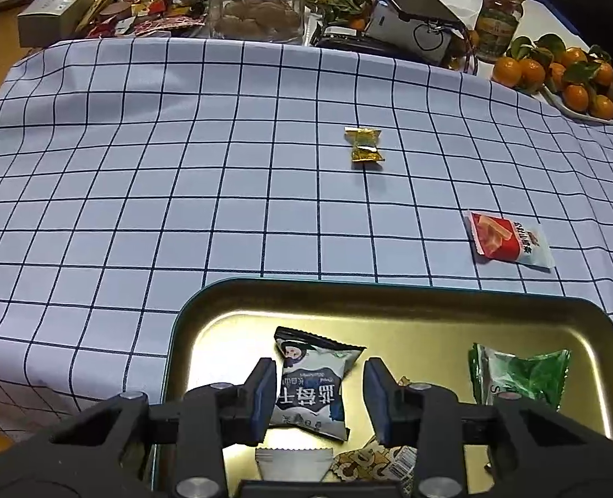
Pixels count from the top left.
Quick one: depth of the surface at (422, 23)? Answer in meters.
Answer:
0.419
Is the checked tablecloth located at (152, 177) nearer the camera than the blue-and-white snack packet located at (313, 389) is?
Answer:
no
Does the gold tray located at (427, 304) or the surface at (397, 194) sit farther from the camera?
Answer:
surface at (397, 194)
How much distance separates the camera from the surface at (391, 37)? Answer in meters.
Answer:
0.455
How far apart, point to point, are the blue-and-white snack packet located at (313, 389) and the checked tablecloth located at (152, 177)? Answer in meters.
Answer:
0.238
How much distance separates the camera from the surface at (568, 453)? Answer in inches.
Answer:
2.3
